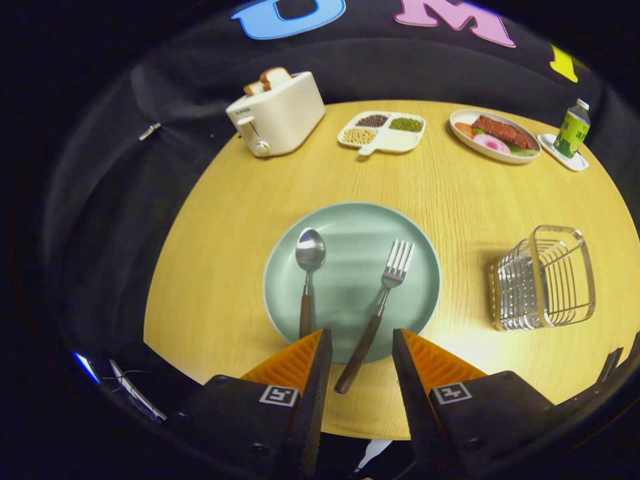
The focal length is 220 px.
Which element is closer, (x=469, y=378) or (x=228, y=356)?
(x=469, y=378)

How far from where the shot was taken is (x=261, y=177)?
418mm

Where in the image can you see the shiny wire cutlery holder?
(544, 279)

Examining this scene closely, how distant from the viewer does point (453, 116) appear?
1.058ft

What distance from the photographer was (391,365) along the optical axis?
186mm

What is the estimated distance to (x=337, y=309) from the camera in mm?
231

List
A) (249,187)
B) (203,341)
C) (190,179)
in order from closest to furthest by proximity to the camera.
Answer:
(203,341)
(249,187)
(190,179)

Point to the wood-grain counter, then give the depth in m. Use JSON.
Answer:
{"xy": [451, 200], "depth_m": 0.258}

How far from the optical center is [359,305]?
227mm

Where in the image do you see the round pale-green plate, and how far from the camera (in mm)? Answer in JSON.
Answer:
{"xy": [352, 227], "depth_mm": 275}

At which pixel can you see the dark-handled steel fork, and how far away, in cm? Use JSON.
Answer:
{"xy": [376, 313], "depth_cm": 21.1}

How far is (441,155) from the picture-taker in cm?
31.0

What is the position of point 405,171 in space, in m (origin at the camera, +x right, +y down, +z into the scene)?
(0.131, -0.128, 0.313)

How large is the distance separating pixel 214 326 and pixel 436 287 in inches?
12.20

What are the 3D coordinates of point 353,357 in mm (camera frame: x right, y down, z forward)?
(26, 127, 177)

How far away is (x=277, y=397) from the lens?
0.206 ft

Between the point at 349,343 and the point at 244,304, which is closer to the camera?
the point at 349,343

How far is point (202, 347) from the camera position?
0.270 m

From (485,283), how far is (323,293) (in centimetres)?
19.0

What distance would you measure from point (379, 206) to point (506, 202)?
0.193m

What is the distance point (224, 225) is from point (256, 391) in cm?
35.9
